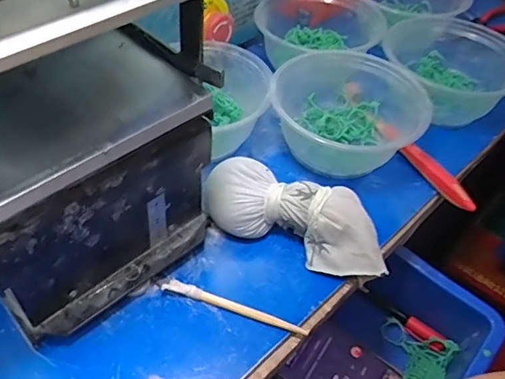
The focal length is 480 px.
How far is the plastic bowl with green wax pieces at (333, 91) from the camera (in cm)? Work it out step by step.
Opposite edges: (272, 105), (433, 105)
True size: about 14.7 cm
Size in pixels = 433 - 272 = 161 px
Depth = focal length * true size / size in pixels = 480 * 14.7 / 161 = 43.8 cm
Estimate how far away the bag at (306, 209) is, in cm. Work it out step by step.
Opposite edges: (201, 190), (379, 244)
True size: about 14.5 cm
Size in pixels = sqrt((379 - 201)^2 + (244 - 190)^2) = 186 px
Depth = focal length * true size / size in pixels = 480 * 14.5 / 186 = 37.4 cm
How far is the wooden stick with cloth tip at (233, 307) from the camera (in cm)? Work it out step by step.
Opposite edges: (158, 281), (308, 331)
True size: about 11.3 cm
Size in pixels = sqrt((308 - 158)^2 + (331 - 281)^2) = 158 px
Depth = focal length * true size / size in pixels = 480 * 11.3 / 158 = 34.3 cm
